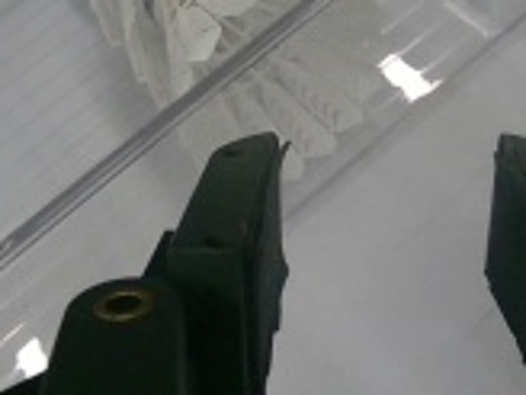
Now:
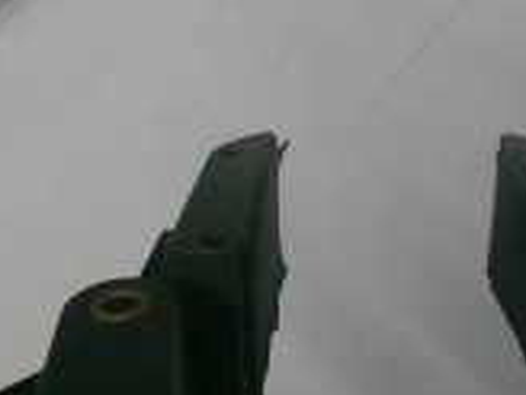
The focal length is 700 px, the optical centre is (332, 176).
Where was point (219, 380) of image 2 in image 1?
on the gripper
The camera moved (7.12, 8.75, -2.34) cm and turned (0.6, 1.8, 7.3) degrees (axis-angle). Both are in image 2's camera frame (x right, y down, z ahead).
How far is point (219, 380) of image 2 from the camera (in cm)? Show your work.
Same point in image 1: it moves with the camera, so can't triangulate
Estimated depth ≈ 7.8 cm
